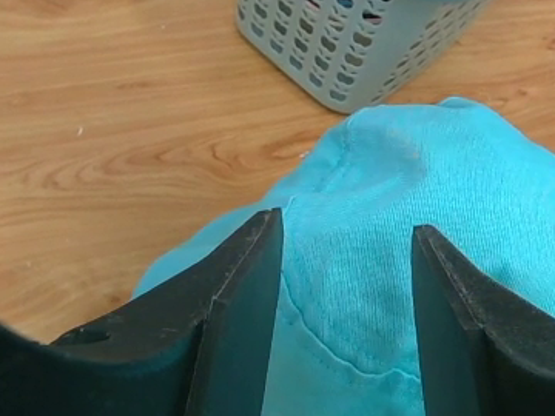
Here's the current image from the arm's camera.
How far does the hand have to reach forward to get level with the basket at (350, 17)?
The basket at (350, 17) is 26.2cm ahead.
